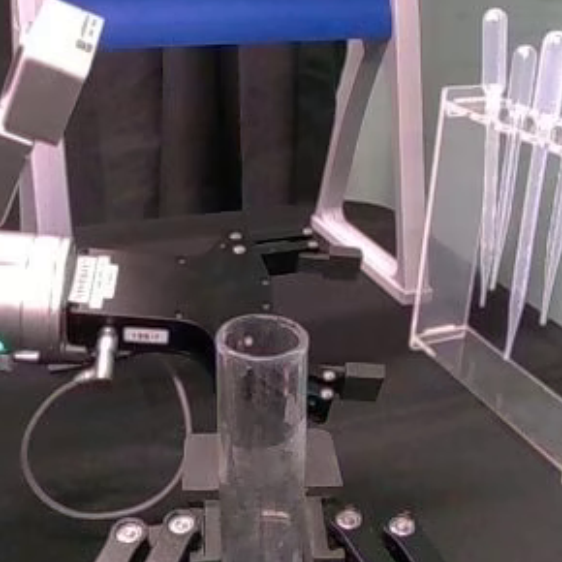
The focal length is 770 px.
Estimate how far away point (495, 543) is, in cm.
39.0
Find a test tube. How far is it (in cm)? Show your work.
Position in the image: (272, 539)
Edges: (222, 463), (306, 462)
Apparent size = √((306 − 222)² + (463 − 462)²) = 84 px
Real size ≈ 1.6 cm
Depth = focal length × real size / apparent size = 770 × 1.6 / 84 = 14.7 cm
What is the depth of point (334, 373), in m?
0.35
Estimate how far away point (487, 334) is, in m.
0.57
